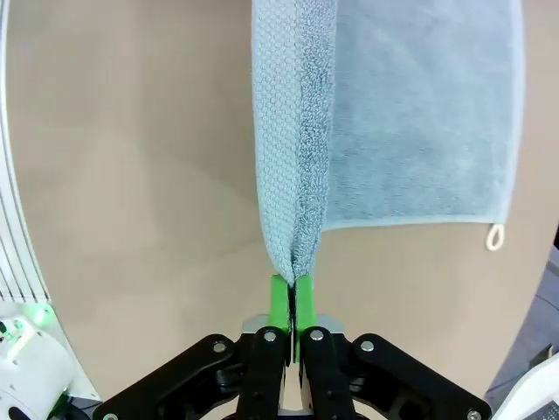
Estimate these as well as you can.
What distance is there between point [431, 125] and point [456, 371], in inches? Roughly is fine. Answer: The distance is about 14 inches.
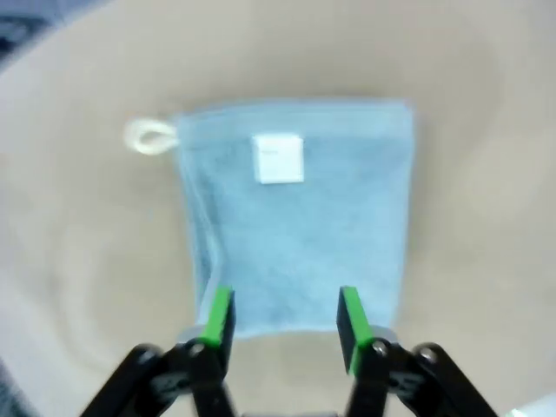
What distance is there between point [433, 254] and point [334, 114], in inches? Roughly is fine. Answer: The distance is about 6 inches.
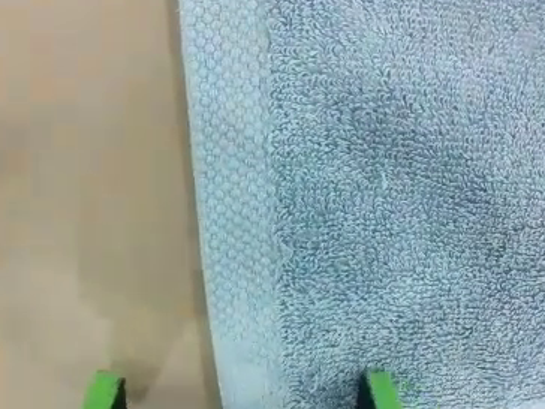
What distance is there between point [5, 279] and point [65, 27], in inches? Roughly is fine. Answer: The distance is about 3 inches.
